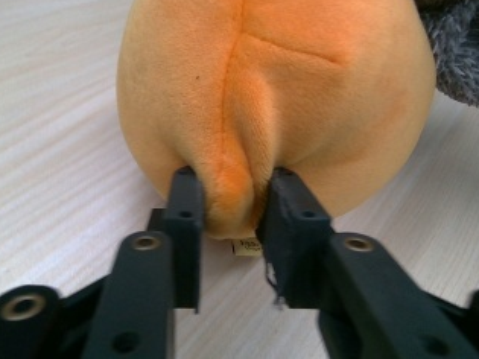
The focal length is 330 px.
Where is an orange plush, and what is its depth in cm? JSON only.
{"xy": [271, 81], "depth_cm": 8.3}
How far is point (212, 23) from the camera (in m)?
0.08
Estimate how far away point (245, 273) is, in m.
0.14
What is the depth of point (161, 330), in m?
0.05
